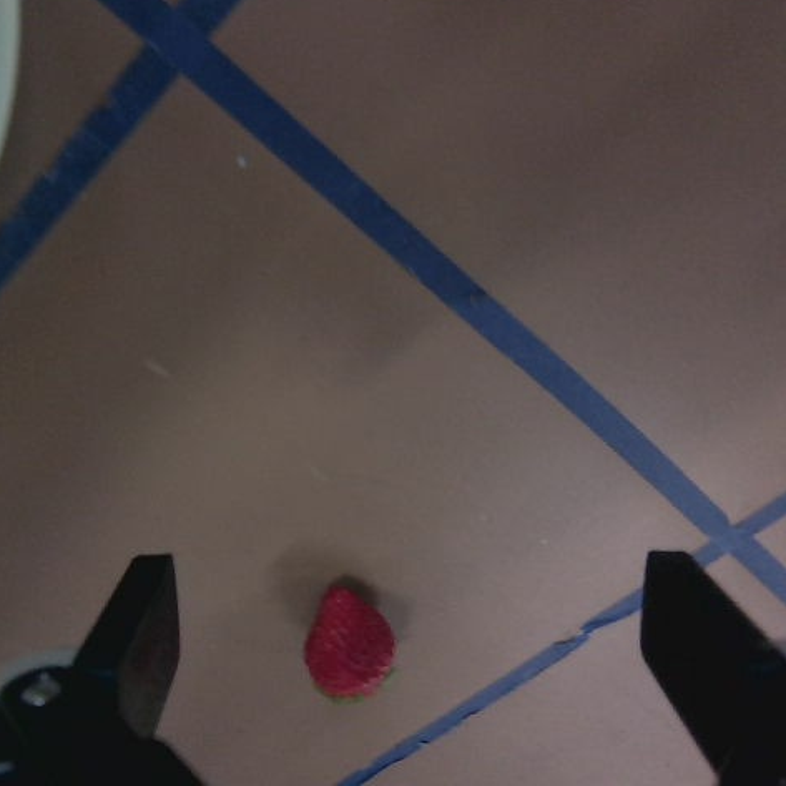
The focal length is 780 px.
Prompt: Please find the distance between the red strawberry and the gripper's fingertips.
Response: 10.9 centimeters

